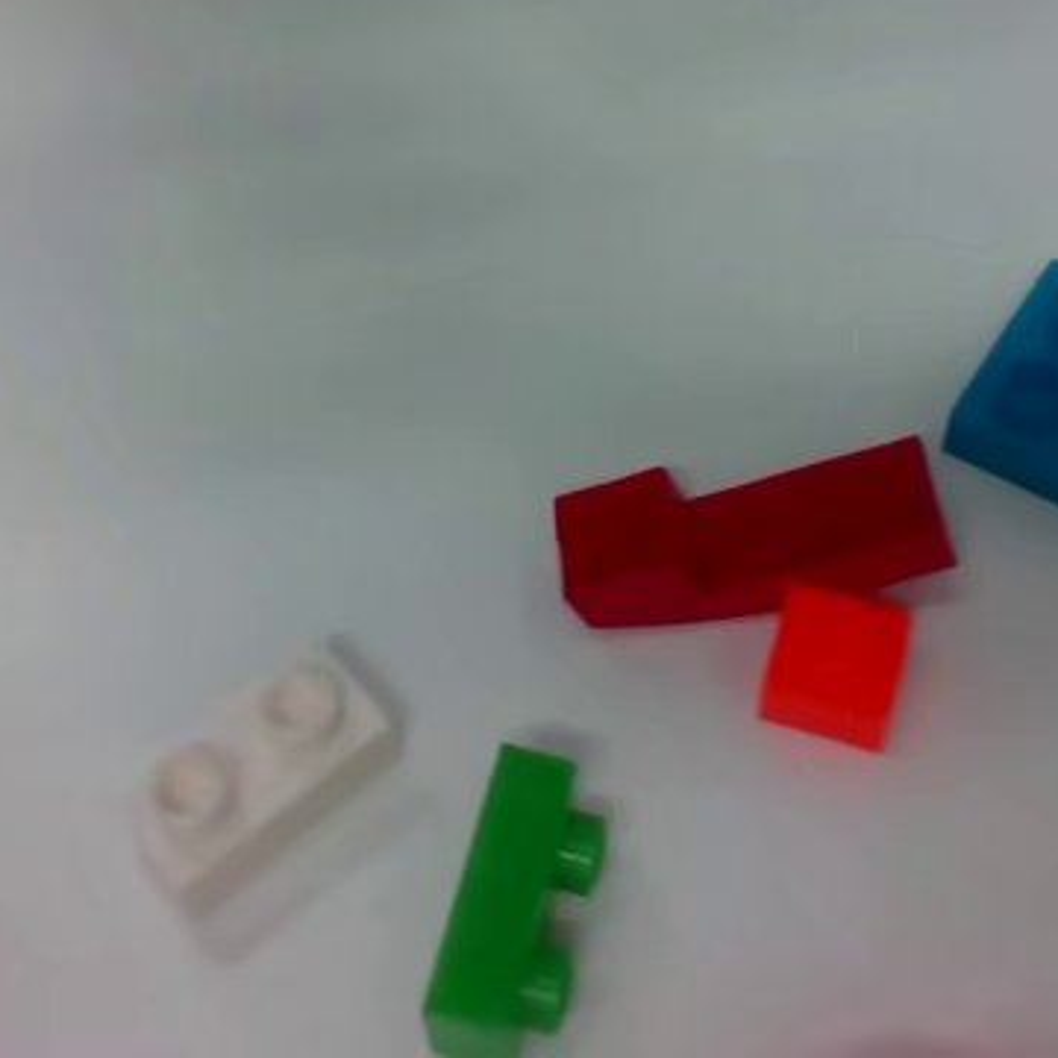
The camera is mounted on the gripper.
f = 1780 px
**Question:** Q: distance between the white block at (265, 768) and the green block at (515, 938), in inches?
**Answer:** 1.6 inches

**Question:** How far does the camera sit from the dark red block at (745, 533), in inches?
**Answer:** Its depth is about 8.9 inches.

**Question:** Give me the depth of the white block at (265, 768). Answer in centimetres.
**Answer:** 21.6 centimetres or so.

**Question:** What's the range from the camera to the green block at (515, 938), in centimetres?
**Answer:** The green block at (515, 938) sits about 19.2 centimetres away.

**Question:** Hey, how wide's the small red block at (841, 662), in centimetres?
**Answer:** 1.6 centimetres

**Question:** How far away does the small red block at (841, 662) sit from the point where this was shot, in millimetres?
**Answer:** About 216 millimetres.

